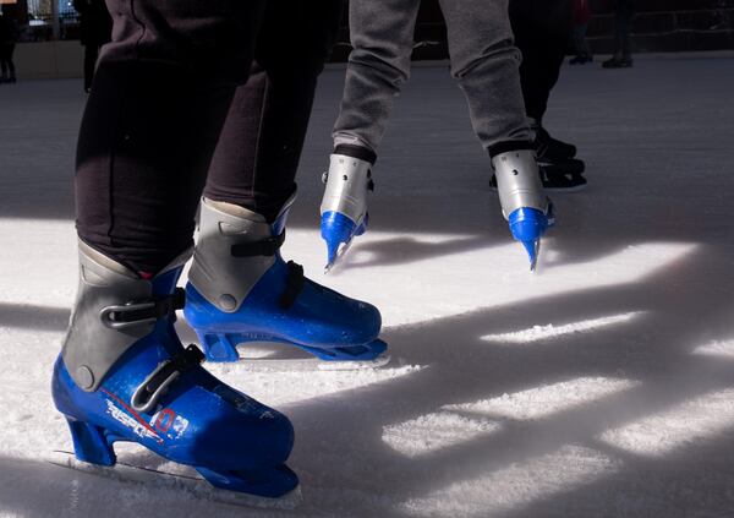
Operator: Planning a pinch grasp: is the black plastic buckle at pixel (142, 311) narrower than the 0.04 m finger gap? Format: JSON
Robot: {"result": true}
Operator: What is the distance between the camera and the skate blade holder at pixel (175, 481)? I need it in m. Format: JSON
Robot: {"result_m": 1.61}
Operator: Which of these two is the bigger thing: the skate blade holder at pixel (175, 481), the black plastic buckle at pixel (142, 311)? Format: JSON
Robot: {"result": "skate blade holder"}
